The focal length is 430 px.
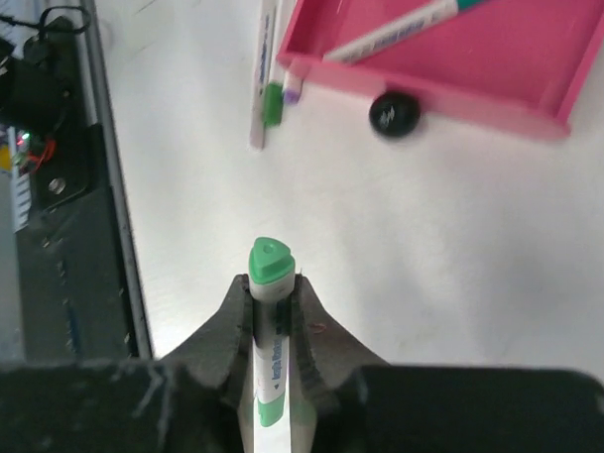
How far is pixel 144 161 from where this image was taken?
1.191ft

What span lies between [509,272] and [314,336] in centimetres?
19.6

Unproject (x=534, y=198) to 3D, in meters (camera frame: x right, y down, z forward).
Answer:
(0.131, -0.016, 0.249)

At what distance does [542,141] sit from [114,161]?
333mm

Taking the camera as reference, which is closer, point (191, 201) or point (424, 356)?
point (424, 356)

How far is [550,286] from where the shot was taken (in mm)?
240

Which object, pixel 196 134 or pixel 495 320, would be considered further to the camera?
pixel 196 134

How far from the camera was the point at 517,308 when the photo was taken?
0.801 feet

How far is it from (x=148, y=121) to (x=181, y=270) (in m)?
0.14

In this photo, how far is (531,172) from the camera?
0.25m

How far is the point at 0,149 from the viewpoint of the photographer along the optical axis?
44.8 centimetres

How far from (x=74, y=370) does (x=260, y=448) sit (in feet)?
0.11

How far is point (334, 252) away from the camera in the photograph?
0.29 m

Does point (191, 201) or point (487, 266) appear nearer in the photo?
point (487, 266)

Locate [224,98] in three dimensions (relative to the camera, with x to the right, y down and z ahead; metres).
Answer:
(-0.062, -0.102, 0.340)

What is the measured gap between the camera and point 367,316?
0.898ft

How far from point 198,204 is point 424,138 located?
6.85 inches

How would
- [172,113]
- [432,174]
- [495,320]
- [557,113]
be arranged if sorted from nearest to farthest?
1. [557,113]
2. [495,320]
3. [432,174]
4. [172,113]

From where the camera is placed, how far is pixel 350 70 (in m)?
0.25

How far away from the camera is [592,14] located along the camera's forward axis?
236 mm

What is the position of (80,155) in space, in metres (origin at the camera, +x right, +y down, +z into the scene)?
(-0.206, -0.066, 0.387)

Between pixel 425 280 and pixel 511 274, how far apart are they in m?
0.05

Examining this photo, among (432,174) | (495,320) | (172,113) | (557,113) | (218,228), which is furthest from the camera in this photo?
(172,113)
